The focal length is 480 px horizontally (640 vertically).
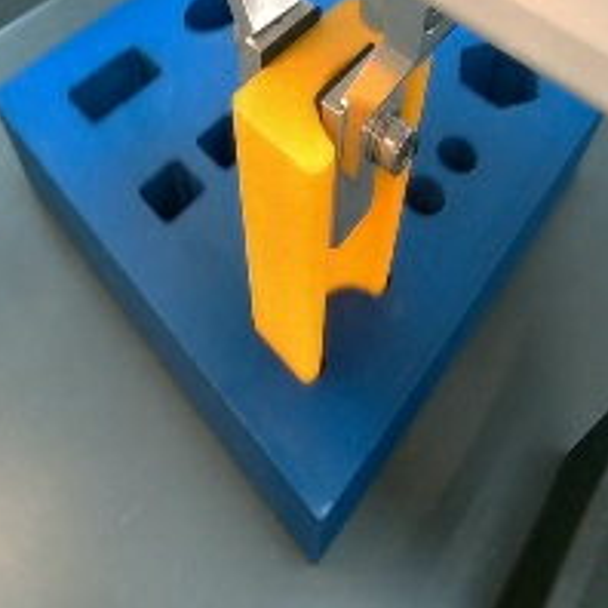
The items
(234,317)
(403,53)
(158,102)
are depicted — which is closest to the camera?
(403,53)

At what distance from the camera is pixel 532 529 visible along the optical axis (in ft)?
0.641

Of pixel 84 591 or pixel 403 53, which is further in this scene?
pixel 84 591

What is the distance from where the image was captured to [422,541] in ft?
0.640

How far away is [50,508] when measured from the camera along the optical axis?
7.78 inches

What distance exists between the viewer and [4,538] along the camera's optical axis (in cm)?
19.2

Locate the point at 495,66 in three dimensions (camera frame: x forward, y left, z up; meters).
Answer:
(0.265, -0.106, 0.099)

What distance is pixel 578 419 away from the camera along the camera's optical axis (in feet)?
0.716

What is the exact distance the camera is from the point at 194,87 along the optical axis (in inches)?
9.29

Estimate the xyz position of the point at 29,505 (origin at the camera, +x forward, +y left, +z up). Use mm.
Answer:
(198, 116, -64)

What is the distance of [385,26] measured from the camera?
4.16 inches

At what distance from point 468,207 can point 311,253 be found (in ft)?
0.343

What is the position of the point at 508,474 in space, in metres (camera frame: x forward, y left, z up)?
(0.207, -0.087, -0.054)

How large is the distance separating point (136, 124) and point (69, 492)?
129mm

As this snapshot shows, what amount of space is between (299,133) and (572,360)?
7.16 inches

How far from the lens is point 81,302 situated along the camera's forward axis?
24.1cm

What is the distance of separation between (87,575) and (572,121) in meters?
0.261

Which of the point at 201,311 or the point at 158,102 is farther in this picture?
the point at 158,102

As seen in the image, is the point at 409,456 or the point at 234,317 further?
the point at 409,456

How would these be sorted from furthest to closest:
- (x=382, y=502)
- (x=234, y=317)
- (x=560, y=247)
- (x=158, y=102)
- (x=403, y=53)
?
(x=560, y=247) > (x=158, y=102) > (x=382, y=502) > (x=234, y=317) > (x=403, y=53)

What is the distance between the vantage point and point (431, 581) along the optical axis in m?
0.189

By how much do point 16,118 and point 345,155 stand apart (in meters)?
0.192

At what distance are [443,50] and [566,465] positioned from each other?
0.161 meters
